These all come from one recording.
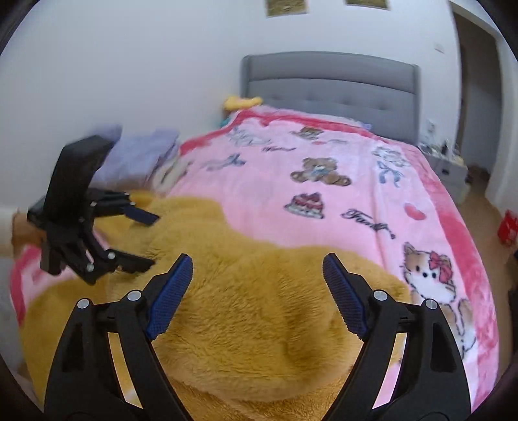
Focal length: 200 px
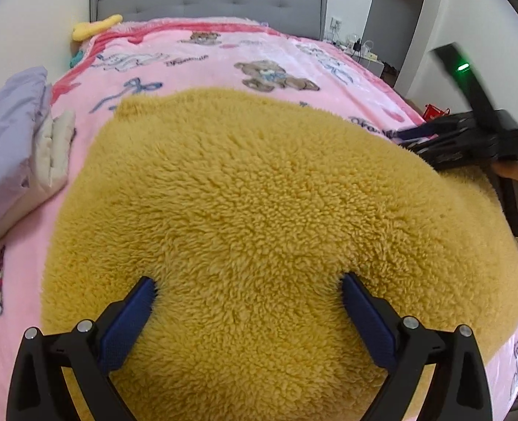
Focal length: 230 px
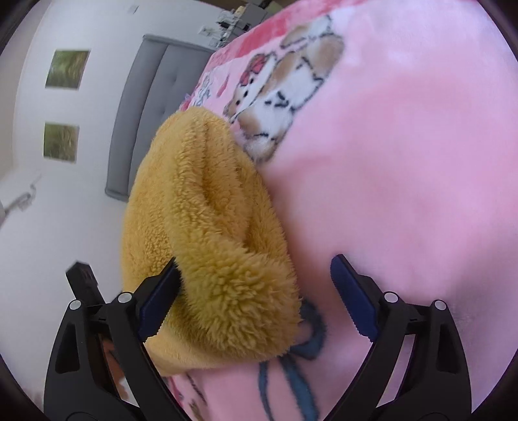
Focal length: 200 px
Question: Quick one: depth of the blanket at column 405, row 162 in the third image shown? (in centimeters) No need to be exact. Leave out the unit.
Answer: 7

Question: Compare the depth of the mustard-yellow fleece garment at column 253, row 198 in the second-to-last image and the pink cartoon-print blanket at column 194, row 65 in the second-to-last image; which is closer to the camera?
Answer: mustard-yellow fleece garment

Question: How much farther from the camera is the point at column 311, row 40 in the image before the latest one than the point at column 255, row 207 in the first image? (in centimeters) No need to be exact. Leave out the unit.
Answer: 40

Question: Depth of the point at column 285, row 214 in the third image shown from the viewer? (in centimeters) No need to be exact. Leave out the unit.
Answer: 15

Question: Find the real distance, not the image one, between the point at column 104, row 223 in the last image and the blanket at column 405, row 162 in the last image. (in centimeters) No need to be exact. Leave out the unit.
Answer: 183

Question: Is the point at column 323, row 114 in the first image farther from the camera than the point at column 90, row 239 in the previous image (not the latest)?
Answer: yes

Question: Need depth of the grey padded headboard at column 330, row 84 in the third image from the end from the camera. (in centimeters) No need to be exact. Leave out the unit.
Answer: 126

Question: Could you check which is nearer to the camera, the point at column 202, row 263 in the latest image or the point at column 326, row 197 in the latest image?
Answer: point at column 202, row 263 in the latest image

